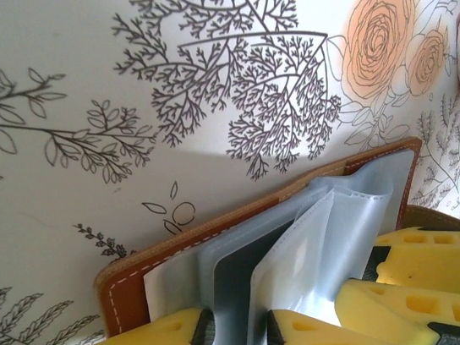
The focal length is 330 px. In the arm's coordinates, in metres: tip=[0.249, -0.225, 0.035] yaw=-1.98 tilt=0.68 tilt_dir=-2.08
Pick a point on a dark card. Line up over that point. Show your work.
Dark card: at (242, 271)
Spot straight below the gripper: (228, 313)
Error right in the picture ~ 0.007 m
Error up in the picture ~ 0.012 m
Picture right, in the arm's axes = (cos(yaw), sin(yaw)) = (cos(-1.98), sin(-1.98)) = (-0.398, -0.917)
Picture up, in the arm's axes = (-sin(yaw), cos(yaw)) = (0.917, -0.398)
Move = error right * picture right + error up * picture up = 0.007 * (-0.398, -0.917) + 0.012 * (0.917, -0.398) = (0.008, -0.011) m
Target = tip + move = (0.249, -0.225) + (0.008, -0.011) = (0.257, -0.236) m
Distance to move = sqrt(0.008**2 + (-0.011)**2) = 0.014 m
Lined up before moving (within 0.02 m)? 0.014 < 0.02, so yes
